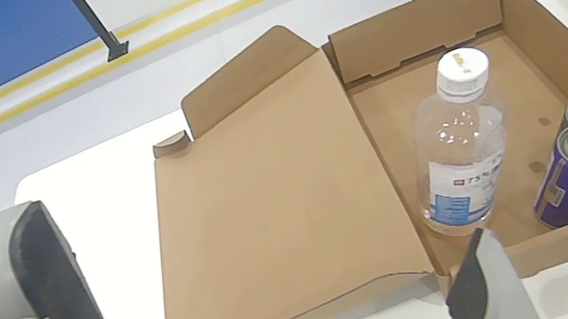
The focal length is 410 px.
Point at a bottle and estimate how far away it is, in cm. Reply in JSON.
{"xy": [459, 131], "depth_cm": 28.1}
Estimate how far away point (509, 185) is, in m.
0.393
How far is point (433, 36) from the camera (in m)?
0.492
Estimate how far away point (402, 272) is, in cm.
29.3
